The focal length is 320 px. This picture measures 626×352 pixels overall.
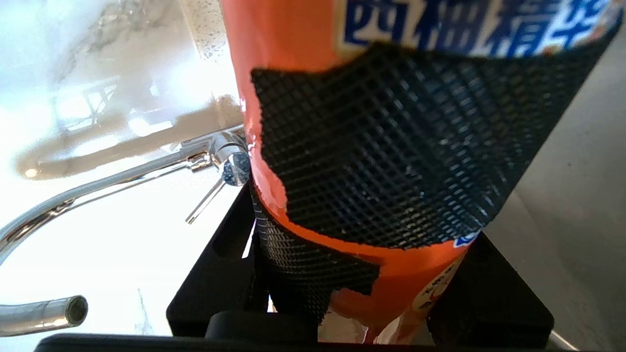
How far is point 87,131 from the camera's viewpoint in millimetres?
403

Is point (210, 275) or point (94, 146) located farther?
point (94, 146)

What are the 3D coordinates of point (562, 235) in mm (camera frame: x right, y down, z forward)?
(269, 60, 342)

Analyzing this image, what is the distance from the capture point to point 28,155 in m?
0.38

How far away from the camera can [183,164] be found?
1.347 feet

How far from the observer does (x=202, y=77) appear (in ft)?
1.43

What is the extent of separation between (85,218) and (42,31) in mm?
241

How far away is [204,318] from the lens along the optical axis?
0.07 metres

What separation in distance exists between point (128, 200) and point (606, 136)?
22.09 inches

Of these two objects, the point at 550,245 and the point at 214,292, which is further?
the point at 550,245

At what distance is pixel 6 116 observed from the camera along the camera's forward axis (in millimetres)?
359

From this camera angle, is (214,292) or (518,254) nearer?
(214,292)

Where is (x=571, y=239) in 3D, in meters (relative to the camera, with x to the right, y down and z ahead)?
(0.274, 0.063, 0.336)

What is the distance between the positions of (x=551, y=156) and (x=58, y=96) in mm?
551

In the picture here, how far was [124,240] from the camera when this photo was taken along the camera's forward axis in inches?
19.09

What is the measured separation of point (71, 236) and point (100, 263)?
6.2 centimetres

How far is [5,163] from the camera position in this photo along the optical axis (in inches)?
14.82

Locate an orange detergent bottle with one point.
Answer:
(313,97)
